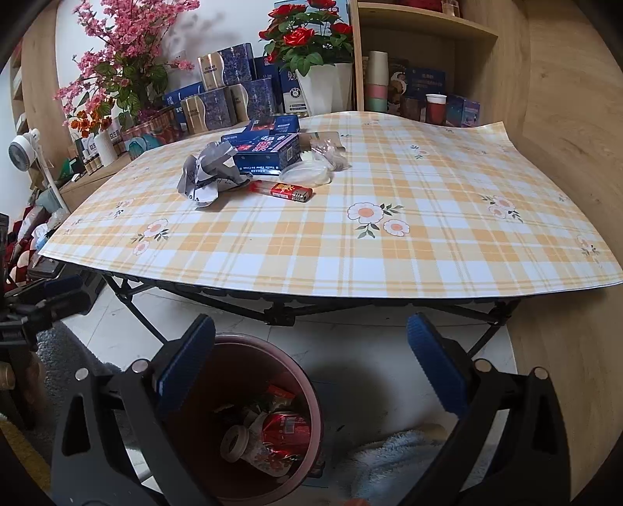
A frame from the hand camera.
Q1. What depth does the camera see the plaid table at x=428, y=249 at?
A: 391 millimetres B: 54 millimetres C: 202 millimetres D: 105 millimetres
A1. C

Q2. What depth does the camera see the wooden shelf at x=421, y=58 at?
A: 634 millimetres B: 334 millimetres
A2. A

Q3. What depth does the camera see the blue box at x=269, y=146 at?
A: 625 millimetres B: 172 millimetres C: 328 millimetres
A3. C

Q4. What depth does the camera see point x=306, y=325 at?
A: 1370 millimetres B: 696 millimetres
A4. B

